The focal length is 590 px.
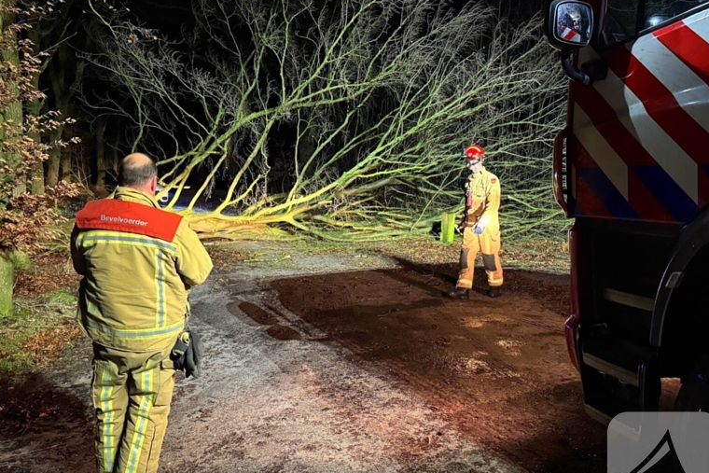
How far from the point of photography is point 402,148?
11.8 meters

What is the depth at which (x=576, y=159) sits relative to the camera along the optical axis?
283 cm

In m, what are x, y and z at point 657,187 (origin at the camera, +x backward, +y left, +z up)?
(-2.37, -1.21, 0.20)

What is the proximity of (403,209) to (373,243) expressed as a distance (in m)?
1.24

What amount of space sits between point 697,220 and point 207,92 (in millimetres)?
10307

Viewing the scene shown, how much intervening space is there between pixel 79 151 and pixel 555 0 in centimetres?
2312

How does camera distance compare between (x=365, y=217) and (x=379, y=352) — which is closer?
(x=379, y=352)

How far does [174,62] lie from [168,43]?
1.31 meters

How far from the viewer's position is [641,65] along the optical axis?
2.45 meters

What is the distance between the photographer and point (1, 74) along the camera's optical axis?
5152mm

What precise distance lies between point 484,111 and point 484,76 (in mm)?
749

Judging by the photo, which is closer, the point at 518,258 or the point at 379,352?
the point at 379,352

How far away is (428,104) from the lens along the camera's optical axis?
36.3ft

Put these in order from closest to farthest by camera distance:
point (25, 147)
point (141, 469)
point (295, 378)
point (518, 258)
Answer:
point (141, 469)
point (295, 378)
point (25, 147)
point (518, 258)

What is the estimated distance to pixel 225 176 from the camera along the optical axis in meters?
12.8

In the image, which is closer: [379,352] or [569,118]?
[569,118]

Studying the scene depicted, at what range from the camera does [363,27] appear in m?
11.2

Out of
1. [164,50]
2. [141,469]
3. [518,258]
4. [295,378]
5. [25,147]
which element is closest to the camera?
[141,469]

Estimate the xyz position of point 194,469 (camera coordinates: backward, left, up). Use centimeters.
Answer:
(-298, 82, -119)

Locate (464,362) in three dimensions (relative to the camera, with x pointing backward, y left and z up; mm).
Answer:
(-4627, -860, -991)

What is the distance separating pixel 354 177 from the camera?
37.6 ft

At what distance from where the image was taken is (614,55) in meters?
2.59

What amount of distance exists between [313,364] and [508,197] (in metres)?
8.02
